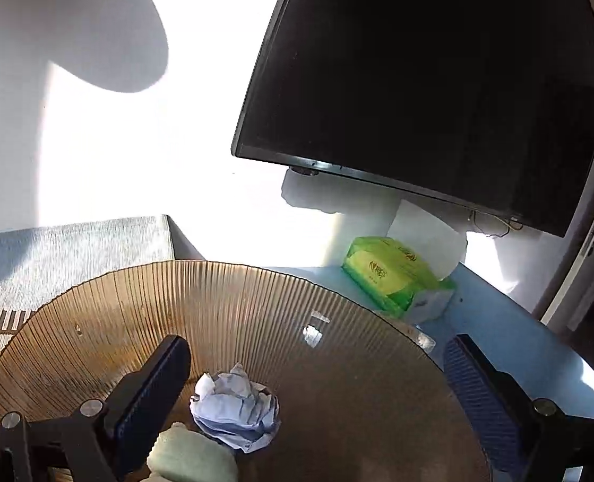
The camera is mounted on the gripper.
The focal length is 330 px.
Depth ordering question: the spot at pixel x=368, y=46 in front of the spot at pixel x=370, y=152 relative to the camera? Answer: Yes.
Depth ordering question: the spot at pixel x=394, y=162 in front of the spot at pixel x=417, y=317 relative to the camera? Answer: Yes.
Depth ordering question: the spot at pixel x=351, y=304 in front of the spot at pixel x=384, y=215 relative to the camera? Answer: Yes.
